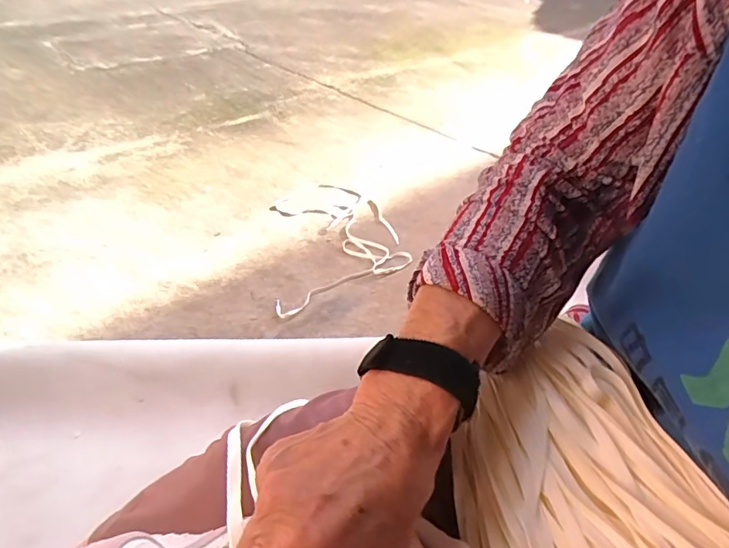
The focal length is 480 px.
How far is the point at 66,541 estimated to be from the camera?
0.648 meters

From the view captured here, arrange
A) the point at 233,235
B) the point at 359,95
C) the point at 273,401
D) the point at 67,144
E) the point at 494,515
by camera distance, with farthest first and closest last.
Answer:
the point at 359,95 → the point at 67,144 → the point at 233,235 → the point at 273,401 → the point at 494,515

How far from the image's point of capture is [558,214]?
299 mm

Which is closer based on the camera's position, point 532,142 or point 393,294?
point 532,142

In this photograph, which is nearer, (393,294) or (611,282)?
(611,282)

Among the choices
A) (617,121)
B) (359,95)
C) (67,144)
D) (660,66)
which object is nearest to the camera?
(660,66)

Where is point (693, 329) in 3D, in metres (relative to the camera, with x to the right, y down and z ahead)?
(0.164, 0.028, 0.237)

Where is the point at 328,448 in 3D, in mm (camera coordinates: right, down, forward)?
(-17, 83, 225)

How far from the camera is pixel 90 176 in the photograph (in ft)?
5.356

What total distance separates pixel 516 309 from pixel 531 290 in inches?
0.72

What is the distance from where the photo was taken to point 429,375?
242mm

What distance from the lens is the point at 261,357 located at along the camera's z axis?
0.807m

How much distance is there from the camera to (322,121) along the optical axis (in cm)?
206.4

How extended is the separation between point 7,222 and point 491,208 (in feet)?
5.102

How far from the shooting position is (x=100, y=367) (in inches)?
31.66

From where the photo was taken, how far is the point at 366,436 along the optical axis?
226mm

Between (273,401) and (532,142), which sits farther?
(273,401)

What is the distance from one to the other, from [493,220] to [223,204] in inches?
48.45

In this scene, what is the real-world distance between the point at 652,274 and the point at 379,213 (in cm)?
108.0

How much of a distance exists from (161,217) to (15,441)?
0.738 metres

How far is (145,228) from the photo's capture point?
1.290m

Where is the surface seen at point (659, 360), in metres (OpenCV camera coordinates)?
(0.160, 0.047, 0.256)

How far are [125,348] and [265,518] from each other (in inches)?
28.75
